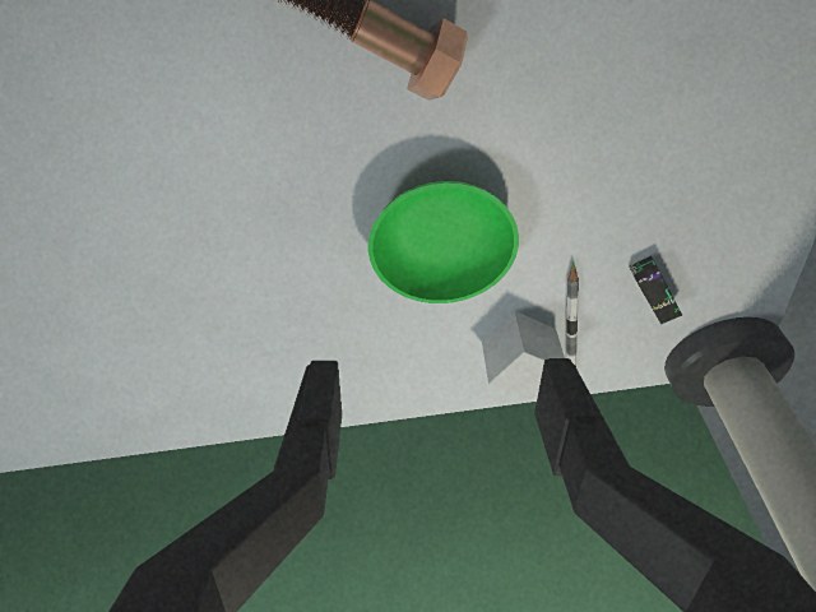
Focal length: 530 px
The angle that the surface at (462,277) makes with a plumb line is 44°.
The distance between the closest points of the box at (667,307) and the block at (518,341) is 0.067 m.
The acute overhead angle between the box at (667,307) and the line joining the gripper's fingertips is 53°.
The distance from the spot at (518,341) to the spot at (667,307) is 0.105 m.
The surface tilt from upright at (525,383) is 90°.
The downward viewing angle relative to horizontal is 46°.
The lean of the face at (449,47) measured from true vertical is 31°.
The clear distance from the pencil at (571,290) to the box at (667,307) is 0.034 m.
